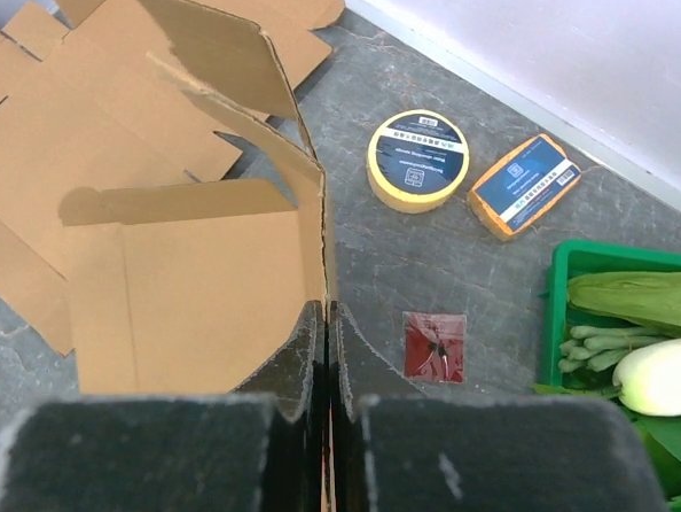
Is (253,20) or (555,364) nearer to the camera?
(555,364)

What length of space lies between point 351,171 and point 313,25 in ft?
0.672

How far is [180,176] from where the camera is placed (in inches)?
20.75

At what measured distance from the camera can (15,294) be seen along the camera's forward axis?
49.2cm

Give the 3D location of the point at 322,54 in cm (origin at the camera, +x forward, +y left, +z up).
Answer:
(54.6, 2.2, 24.6)

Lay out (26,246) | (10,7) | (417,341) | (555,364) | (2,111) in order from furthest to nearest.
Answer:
(10,7)
(2,111)
(26,246)
(417,341)
(555,364)

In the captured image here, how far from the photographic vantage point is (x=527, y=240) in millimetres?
497

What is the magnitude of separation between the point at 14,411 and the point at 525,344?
1.803ft

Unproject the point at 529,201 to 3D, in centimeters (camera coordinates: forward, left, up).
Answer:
(47.2, -19.8, 5.7)

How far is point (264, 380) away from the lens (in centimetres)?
8.5

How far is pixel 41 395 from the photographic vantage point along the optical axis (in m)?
0.473

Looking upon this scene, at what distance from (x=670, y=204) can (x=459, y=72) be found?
28.4 centimetres

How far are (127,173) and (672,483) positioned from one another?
626 mm

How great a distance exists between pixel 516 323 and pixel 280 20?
0.468m

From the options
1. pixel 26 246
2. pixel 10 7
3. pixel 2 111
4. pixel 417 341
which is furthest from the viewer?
pixel 10 7

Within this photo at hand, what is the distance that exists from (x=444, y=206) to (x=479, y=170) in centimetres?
5.9

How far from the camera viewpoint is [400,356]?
472 millimetres

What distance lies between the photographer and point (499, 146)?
523mm

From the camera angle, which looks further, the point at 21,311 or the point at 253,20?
the point at 253,20

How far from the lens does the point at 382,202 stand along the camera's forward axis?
1.680 ft

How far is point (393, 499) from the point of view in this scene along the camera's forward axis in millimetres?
31

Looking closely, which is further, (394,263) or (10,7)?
(10,7)

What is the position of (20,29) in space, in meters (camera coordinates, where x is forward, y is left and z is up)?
(0.564, 0.412, 0.291)
